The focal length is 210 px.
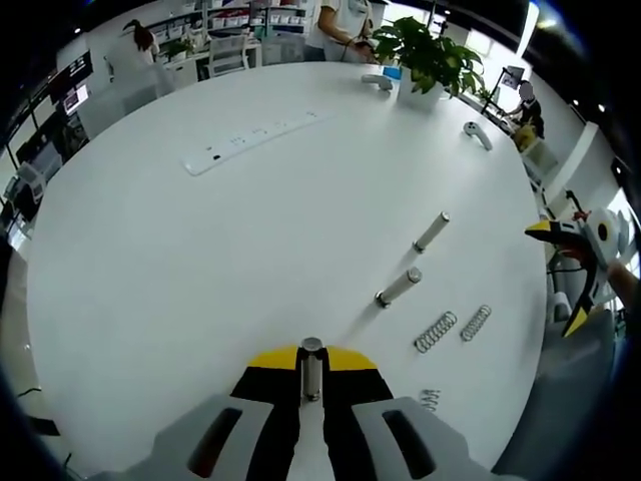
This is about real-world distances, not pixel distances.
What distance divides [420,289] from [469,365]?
10.5cm

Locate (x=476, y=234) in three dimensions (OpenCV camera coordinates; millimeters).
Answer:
(239, -21, 247)

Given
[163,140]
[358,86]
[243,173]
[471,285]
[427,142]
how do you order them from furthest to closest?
[358,86]
[427,142]
[163,140]
[243,173]
[471,285]

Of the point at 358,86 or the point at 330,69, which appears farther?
the point at 330,69

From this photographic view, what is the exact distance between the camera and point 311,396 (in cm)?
13.1

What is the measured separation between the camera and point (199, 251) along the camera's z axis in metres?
0.187

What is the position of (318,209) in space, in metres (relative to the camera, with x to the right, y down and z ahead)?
(0.004, -0.043, 0.230)

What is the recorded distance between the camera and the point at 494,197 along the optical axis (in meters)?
0.317

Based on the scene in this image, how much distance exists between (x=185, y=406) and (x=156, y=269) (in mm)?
135

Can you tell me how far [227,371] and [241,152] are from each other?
10.94 inches

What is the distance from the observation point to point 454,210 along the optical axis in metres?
0.265

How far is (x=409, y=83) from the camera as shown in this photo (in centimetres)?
44.7

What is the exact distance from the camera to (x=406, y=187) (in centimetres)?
27.3

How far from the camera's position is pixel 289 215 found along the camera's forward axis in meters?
0.221

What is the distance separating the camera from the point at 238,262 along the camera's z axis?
187 mm

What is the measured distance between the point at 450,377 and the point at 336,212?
0.213 m

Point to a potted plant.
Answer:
[426, 60]

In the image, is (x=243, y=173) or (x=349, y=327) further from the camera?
(x=243, y=173)
